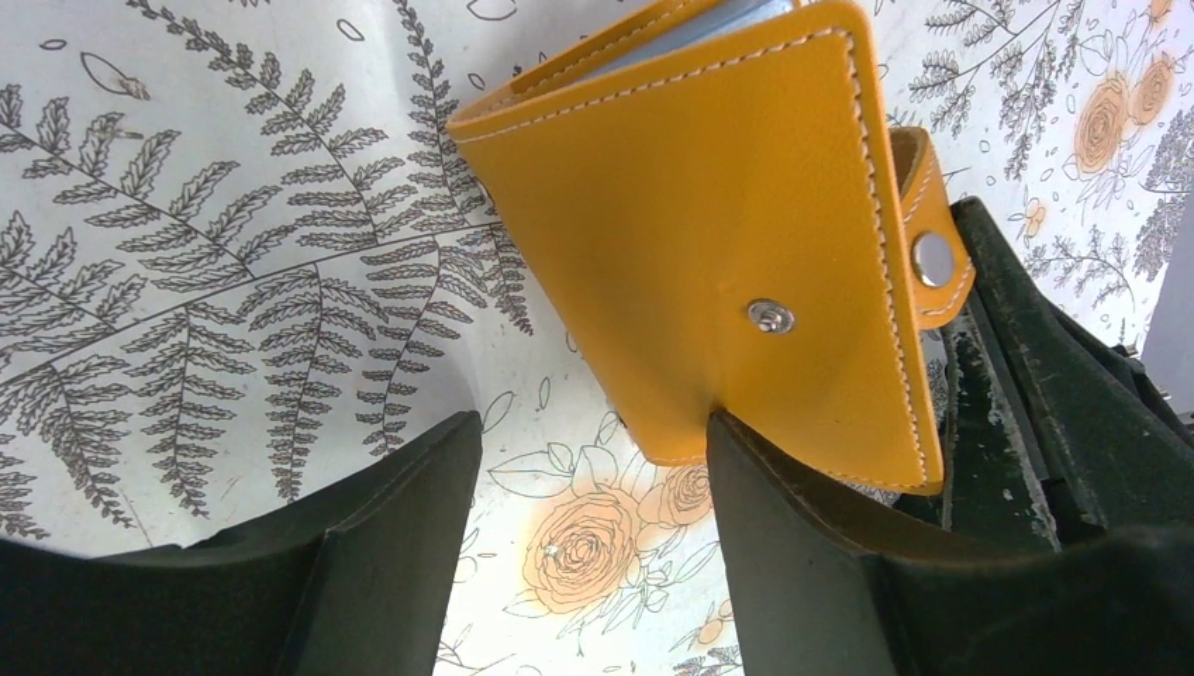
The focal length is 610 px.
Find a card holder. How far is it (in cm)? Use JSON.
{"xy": [718, 203], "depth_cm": 10.1}
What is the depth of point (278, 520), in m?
0.081
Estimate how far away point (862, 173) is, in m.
0.085
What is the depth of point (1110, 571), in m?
0.038
